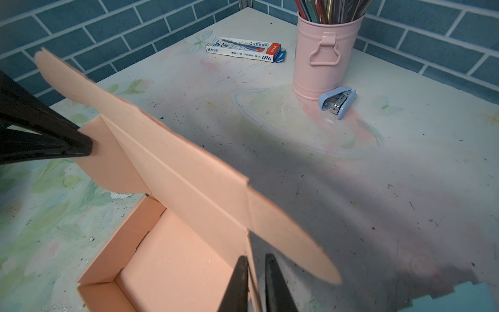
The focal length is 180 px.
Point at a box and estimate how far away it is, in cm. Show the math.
Position in the image: (240, 48)
Endpoints: (206, 44), (285, 54)
Span in pixels = √((285 − 206)² + (54 − 44)²) = 80 px
True span ≈ 20.3 cm
Distance from the camera = focal length × true span ÷ span in pixels = 180 × 20.3 ÷ 80 = 45.7 cm
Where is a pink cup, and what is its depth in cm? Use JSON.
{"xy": [324, 43], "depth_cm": 24.9}
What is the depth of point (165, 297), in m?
0.195
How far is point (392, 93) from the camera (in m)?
0.323
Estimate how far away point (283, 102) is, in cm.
34.1
